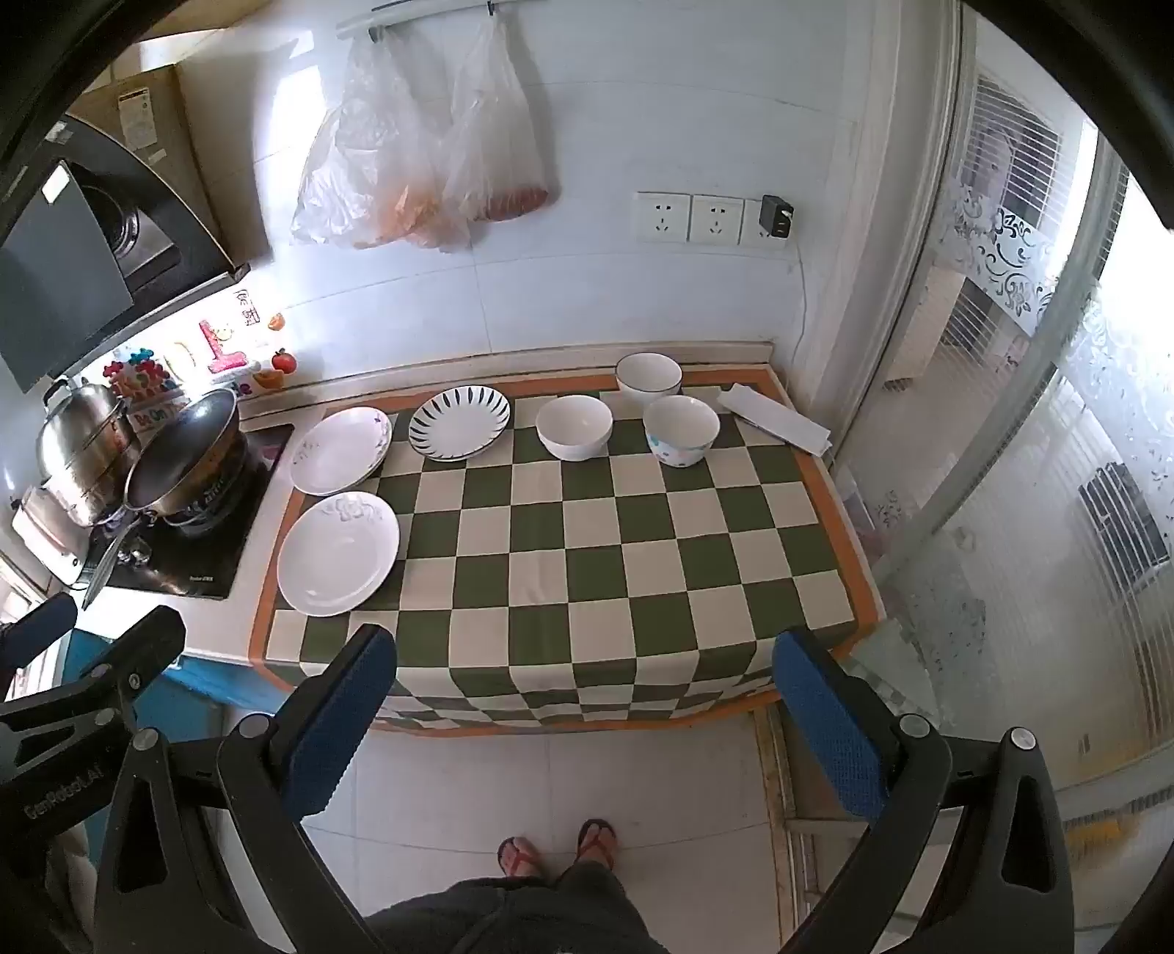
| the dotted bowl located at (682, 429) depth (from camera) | 0.70 m |
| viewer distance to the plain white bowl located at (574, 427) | 0.72 m |
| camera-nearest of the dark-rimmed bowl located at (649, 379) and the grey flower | the grey flower |
